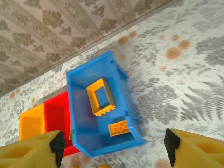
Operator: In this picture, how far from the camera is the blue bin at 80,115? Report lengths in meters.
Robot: Approximately 0.37 m
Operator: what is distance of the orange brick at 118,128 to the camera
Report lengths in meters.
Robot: Approximately 0.38 m
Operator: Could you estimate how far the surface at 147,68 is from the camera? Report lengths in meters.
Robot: Approximately 0.42 m
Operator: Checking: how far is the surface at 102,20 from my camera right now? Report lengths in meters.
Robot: Approximately 0.49 m
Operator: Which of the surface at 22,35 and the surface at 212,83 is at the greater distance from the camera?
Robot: The surface at 22,35
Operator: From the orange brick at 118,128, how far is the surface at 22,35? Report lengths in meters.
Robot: Approximately 0.45 m
